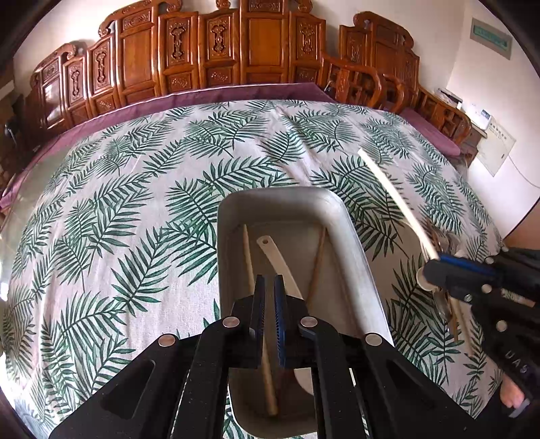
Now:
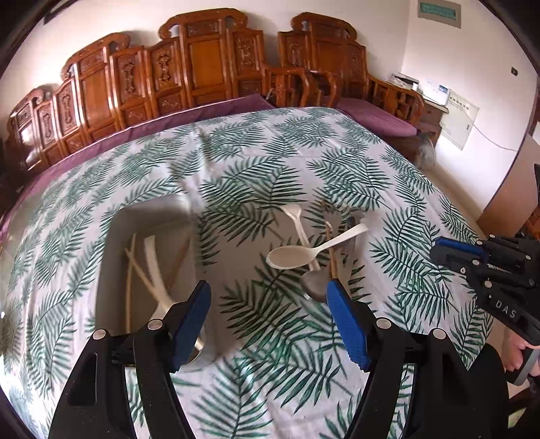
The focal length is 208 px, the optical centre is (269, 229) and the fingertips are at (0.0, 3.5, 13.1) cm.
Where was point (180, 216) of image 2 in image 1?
[312, 215]
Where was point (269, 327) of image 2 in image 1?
[406, 346]
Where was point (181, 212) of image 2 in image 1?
[316, 211]
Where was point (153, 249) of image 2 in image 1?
[279, 253]
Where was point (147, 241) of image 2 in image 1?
[267, 243]
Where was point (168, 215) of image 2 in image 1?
[295, 212]
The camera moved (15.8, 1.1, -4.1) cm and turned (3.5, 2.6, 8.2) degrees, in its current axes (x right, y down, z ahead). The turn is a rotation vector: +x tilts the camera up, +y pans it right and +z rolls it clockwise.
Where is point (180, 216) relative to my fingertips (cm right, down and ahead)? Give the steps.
In image 1: (312, 215)
Lens distortion: small
With the camera's turn undone = (312, 215) rotated by (-3.5, -2.6, -8.2) degrees = (301, 222)
Disparity in x = 301 - 180 = 121 px
Pixels from centre = 301 - 269 = 32 px
Depth = (focal length * move right - pixels from centre * move ahead) / disparity = (208 * 15.8 - 32 * (-4.1)) / 121 = (3286.4 - (-131.2)) / 121 = 3417.6 / 121 = 28.2 cm
Right of the camera: about -13.1 cm
Down from the camera: about -2.0 cm
Offset = (right, down, depth) - fingertips = (-13.1, -2.0, 28.2) - (0.0, 3.5, 13.1) = (-13.1, -5.5, 15.1) cm
Is that point where the fingertips would close? no
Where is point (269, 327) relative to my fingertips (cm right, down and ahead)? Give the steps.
In image 1: (406, 346)
Lens distortion: too large to triangulate
Estimated depth: about 20.2 cm
Right of the camera: about -0.1 cm
Down from the camera: about 10.2 cm
Offset = (right, down, depth) - fingertips = (-0.1, 10.2, 20.2) - (0.0, 3.5, 13.1) = (-0.1, 6.7, 7.1) cm
Is that point where the fingertips would close? no
